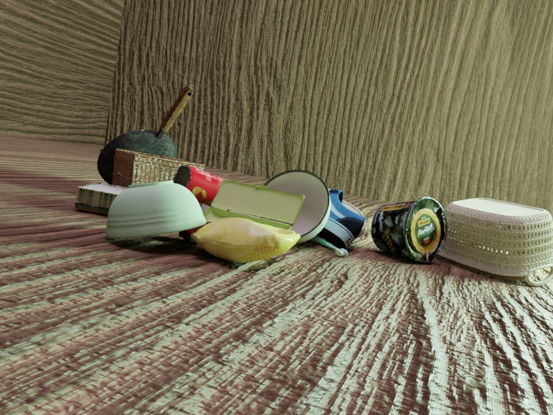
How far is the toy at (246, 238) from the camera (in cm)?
81.1
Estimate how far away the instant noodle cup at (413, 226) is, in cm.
111.5
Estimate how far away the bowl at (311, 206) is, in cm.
104.6
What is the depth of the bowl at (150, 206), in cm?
81.3
